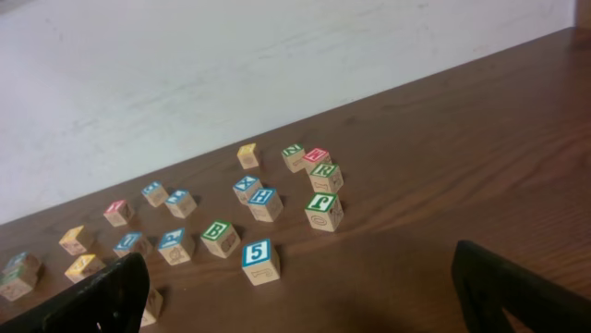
Give the lateral move that would center the gripper on the block at (259, 253). [cm] Return JSON. Count left as positive. Answer: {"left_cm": 3}
Give the lateral move that would center the gripper on the cube at (325, 213). [cm] Return JSON. Positive means left. Answer: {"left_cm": -3}
gripper pushed 10 centimeters where it points... still short of the cube at (325, 213)? Return JSON. Answer: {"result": true}
By how much should the gripper move forward to bring its tips level with the block at (259, 253) in cm? Return JSON. Answer: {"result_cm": 16}
